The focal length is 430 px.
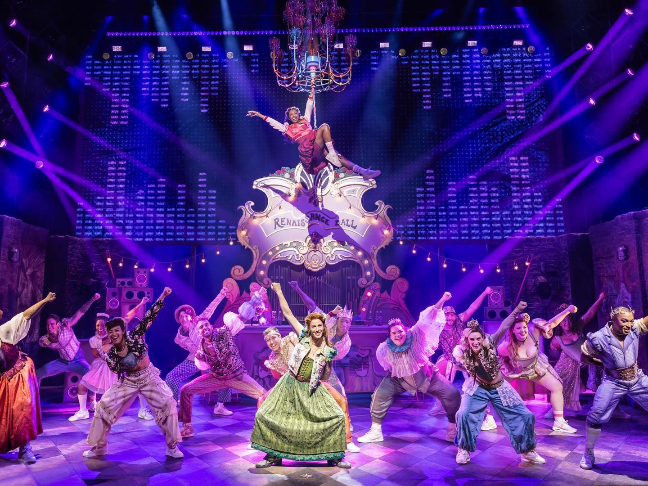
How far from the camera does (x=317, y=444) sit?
160 inches

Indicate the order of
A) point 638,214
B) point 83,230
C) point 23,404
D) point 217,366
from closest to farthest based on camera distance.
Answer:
point 23,404
point 217,366
point 638,214
point 83,230

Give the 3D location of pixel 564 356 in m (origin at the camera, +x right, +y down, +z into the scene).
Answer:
(3.57, 1.70, 6.56)

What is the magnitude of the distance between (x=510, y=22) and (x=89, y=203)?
9.81m

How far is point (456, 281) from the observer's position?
907 centimetres

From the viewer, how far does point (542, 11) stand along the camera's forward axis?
9.24 m

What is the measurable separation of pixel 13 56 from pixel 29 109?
0.93 m

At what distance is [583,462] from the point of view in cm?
424

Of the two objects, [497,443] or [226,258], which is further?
[226,258]

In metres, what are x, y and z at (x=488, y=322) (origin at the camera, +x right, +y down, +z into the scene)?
(2.96, 1.44, 7.90)

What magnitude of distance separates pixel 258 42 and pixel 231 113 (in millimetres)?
1700

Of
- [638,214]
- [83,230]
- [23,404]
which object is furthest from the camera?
[83,230]

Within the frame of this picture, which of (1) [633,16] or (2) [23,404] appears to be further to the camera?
(1) [633,16]

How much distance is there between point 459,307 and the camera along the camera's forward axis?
9047mm

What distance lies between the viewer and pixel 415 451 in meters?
4.78

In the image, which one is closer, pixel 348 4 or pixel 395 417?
pixel 395 417

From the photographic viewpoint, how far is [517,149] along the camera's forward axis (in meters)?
9.11

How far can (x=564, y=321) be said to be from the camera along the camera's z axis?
6.45 meters

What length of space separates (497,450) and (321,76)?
5.35 meters

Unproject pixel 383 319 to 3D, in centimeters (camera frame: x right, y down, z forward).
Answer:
(116, 150, 848)

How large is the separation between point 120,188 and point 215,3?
4.45 meters

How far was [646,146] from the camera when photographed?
7468 millimetres

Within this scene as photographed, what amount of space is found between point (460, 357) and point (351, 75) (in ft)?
23.4
